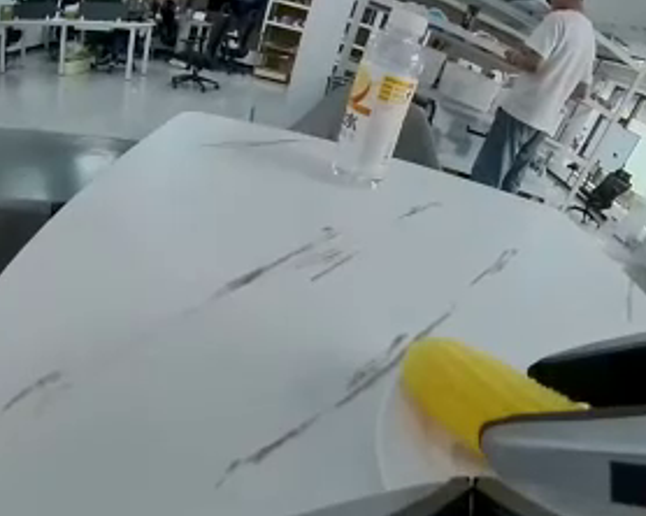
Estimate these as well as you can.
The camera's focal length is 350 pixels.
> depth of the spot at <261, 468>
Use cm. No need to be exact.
14 cm
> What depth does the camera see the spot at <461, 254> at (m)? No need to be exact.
0.34 m
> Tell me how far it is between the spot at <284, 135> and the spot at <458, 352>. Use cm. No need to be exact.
45 cm
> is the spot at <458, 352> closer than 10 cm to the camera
no
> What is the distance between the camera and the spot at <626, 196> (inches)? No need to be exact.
153 in
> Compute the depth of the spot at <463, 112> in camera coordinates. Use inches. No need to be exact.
86 in
